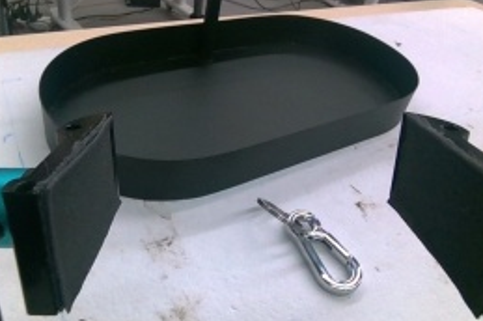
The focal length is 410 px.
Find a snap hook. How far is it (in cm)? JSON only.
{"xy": [314, 249], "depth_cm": 21.2}
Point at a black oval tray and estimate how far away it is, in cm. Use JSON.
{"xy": [226, 122], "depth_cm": 29.1}
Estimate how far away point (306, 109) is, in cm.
31.9
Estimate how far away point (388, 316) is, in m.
0.186
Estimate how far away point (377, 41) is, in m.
0.373
